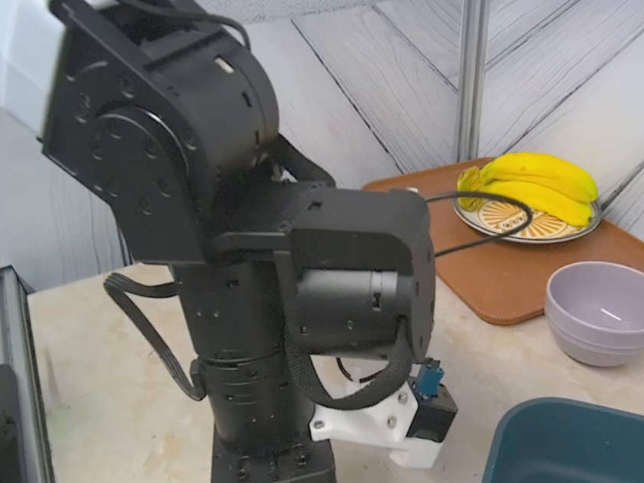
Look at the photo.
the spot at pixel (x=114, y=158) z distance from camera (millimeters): 207
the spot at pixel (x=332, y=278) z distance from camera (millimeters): 219
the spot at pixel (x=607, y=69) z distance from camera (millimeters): 693
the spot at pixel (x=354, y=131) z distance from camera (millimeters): 850
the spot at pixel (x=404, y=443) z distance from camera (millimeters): 289
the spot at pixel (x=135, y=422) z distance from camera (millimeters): 466
